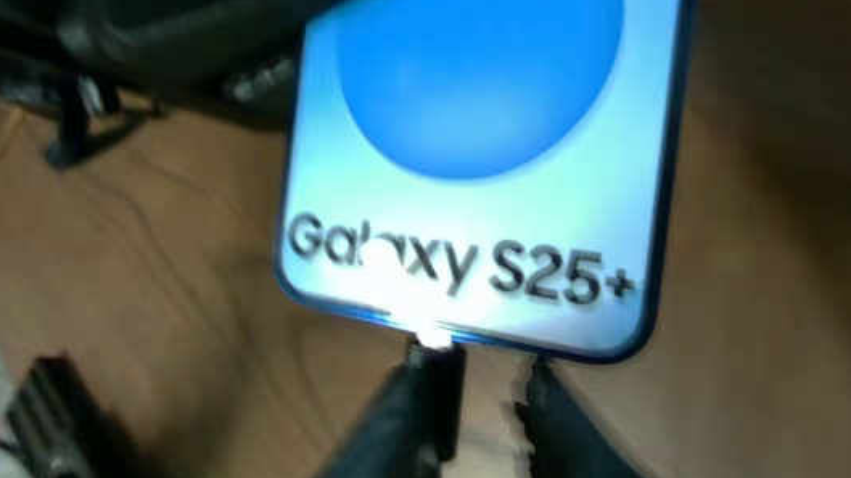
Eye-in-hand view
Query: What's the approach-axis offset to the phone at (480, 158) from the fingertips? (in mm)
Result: 12 millimeters
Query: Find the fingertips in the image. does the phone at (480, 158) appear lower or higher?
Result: higher
